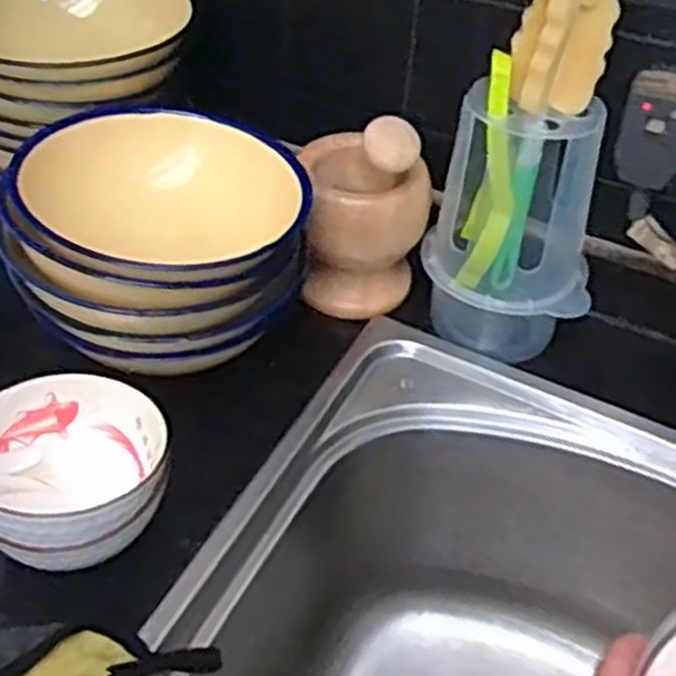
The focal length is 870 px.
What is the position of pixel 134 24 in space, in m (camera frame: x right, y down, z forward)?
(-0.162, -0.249, 0.652)

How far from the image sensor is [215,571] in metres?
0.508

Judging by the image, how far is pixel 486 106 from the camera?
0.541 meters

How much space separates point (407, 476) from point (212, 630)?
0.585ft

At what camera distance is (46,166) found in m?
0.530

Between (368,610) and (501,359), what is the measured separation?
20.4 centimetres

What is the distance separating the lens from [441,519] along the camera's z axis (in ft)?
2.133

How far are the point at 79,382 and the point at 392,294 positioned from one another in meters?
0.256

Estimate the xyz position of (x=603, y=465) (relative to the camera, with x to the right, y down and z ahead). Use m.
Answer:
(0.171, 0.079, 0.608)

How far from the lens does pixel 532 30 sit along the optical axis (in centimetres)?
51.4

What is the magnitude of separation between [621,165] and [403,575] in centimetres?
32.7

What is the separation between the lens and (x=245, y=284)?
53.0 cm

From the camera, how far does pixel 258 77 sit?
27.05 inches

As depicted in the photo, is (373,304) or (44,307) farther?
(373,304)

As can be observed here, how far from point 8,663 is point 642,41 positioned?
1.694 feet

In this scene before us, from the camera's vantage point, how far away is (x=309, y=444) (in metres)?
0.577

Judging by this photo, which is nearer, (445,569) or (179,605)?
(179,605)

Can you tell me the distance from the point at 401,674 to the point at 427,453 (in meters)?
0.161

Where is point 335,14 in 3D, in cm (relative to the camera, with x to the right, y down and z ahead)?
(-0.2, -24.9, 64.3)

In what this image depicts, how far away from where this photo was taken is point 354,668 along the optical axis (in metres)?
0.650
